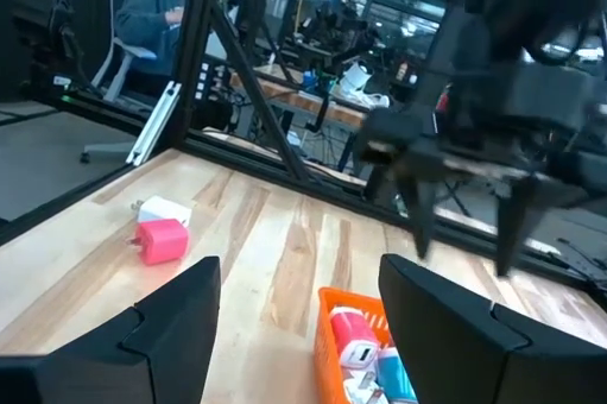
To get the red block-shaped adapter farther from the gripper, should someone slide it right or left in the camera image? left
Would swinging the camera left bring the red block-shaped adapter closer to the middle of the image? yes
Would swinging the camera left bring the white block located at 159,208 closer to the middle of the image? yes
With the camera held level facing south, which way from centre lies the white block located at 159,208, east or west? east
